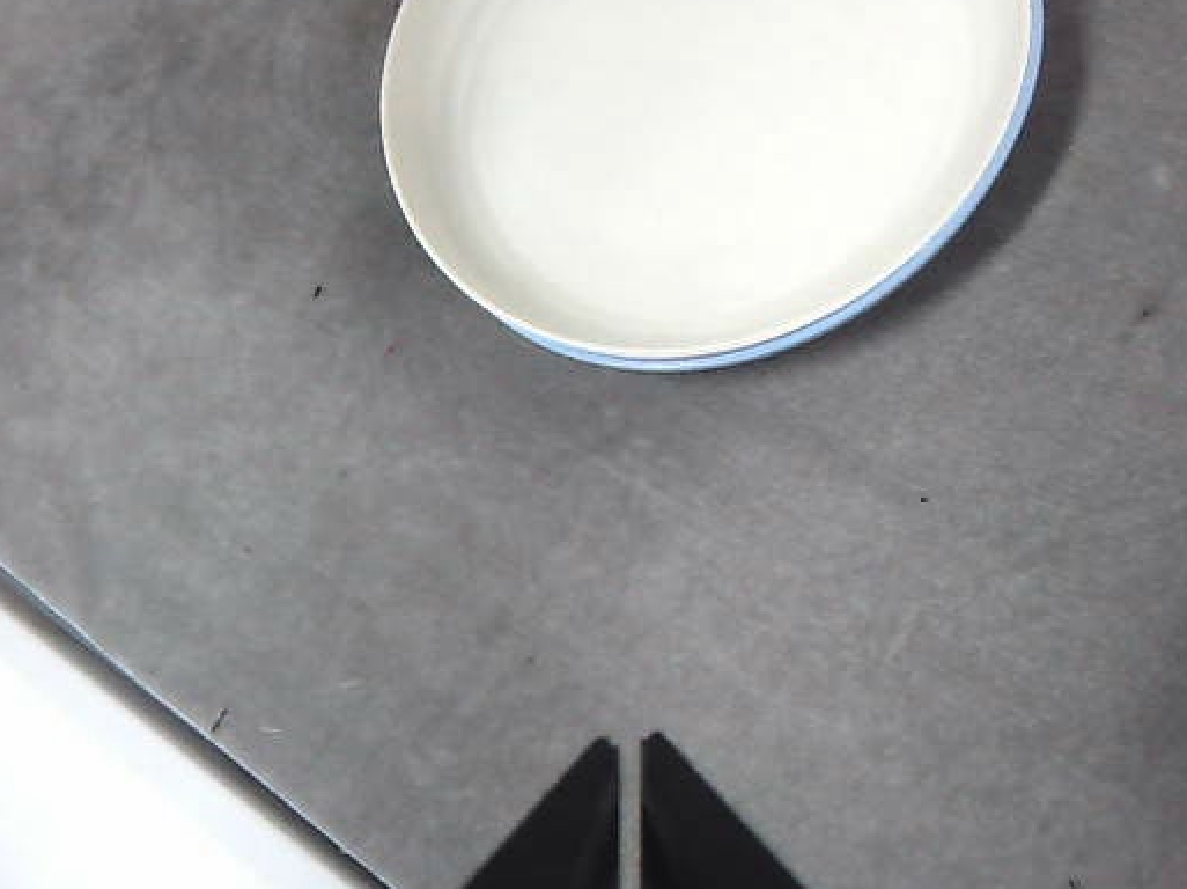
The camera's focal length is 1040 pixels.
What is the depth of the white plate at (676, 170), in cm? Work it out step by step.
Physical size ≈ 19.0 cm
Edges: (389, 167), (998, 167)
Apparent size = 998 − 389 = 609 px
Distance from the camera = focal length × physical size / apparent size = 1040 × 19.0 / 609 = 32.4 cm
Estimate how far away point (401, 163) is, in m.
0.347
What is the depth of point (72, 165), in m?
0.450
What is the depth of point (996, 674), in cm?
27.7
